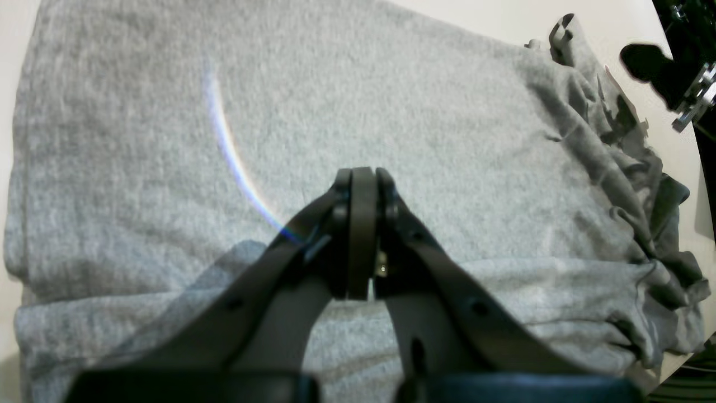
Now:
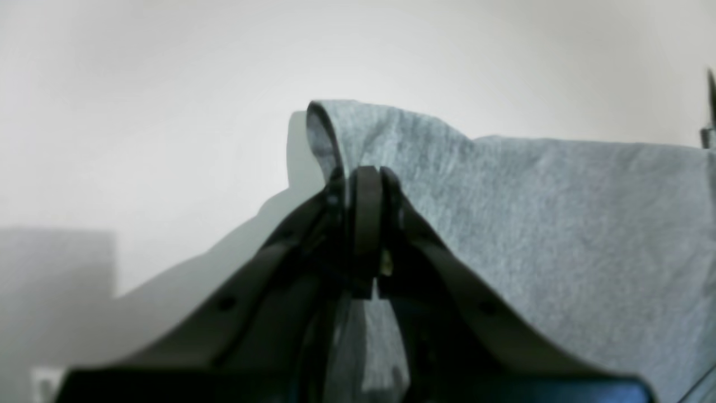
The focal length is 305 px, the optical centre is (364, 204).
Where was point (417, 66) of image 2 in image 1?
out of view
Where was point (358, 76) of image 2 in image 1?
out of view
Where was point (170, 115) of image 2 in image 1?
out of view
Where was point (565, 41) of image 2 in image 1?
out of view
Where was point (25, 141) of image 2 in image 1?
out of view
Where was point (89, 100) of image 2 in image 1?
out of view
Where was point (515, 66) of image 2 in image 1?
out of view
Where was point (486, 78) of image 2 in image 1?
out of view
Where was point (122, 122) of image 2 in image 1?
out of view
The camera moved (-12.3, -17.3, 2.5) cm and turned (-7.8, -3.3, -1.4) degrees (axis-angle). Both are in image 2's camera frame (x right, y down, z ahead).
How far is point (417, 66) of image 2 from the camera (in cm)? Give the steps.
Match in image 1: out of view, so can't triangulate
Depth ~ 17.2 cm
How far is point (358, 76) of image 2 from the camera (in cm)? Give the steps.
Match in image 1: out of view, so can't triangulate
Depth ~ 15.5 cm
